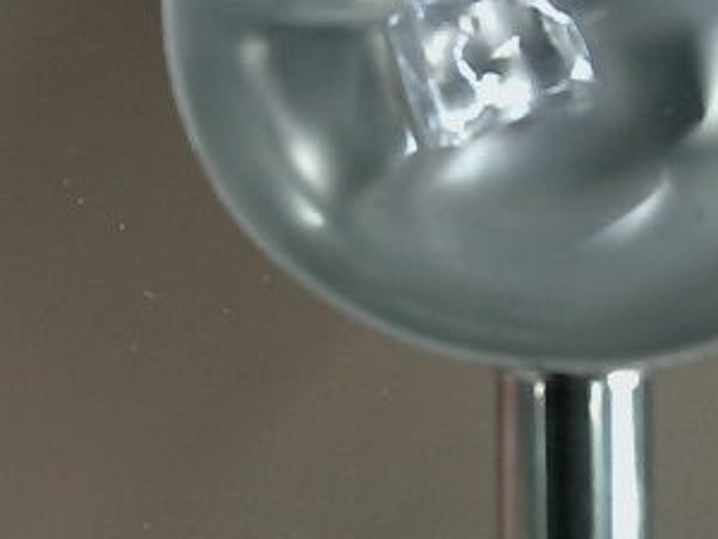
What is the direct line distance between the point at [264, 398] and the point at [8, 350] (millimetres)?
69 mm
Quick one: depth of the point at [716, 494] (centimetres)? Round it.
28 cm
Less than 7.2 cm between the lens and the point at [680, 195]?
no
